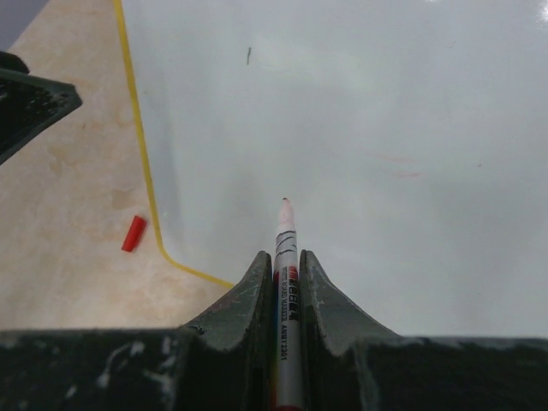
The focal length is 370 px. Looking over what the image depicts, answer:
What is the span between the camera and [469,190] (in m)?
0.217

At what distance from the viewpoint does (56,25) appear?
0.606m

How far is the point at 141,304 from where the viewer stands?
0.404 m

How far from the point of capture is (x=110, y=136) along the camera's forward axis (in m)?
0.499

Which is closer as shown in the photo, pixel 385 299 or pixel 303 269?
pixel 303 269

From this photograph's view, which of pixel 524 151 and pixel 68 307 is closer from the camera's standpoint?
pixel 524 151

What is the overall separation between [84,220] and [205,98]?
0.912 ft

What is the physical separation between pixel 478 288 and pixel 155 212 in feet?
0.926

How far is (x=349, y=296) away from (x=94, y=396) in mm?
293

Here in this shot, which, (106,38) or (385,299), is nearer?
(385,299)

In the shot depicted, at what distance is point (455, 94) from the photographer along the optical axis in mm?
194

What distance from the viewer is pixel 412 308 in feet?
0.934

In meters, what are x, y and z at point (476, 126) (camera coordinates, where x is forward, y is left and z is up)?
(0.198, -0.112, 0.044)

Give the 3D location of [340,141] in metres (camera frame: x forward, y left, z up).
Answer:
(0.238, -0.043, 0.041)

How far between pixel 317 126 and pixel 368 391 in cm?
22.0

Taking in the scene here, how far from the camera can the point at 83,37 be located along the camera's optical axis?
0.583m

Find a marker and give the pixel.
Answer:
(285, 244)

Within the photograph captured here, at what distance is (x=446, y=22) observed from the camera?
17.9 centimetres
